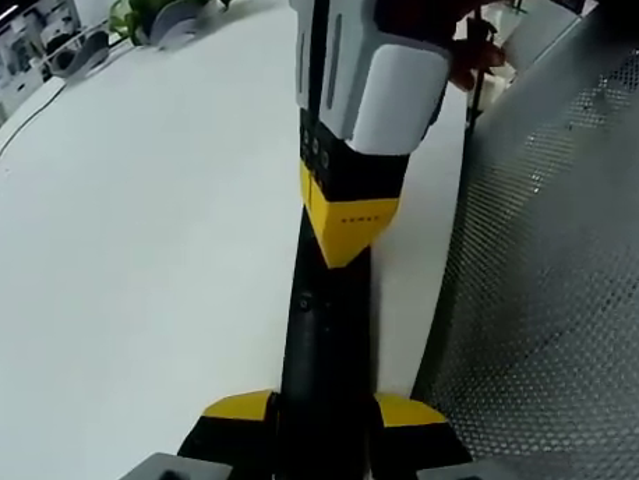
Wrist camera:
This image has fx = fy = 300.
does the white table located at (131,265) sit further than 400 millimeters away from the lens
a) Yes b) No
b

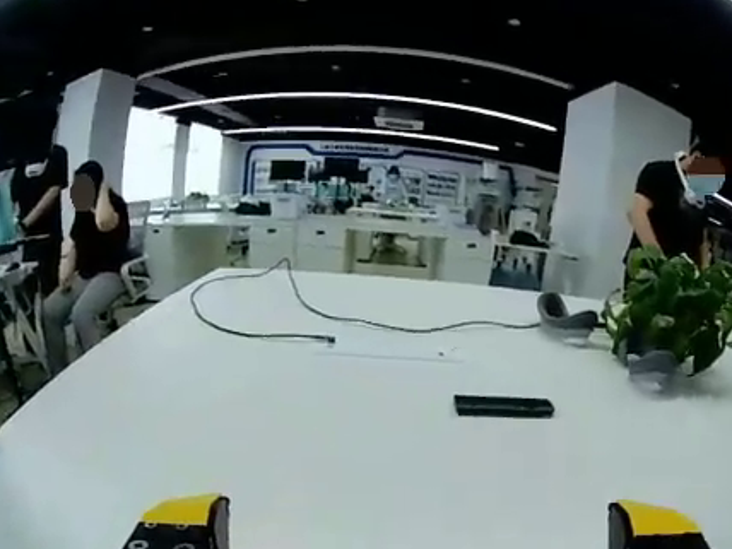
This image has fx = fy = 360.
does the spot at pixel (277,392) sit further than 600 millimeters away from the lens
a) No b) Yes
a

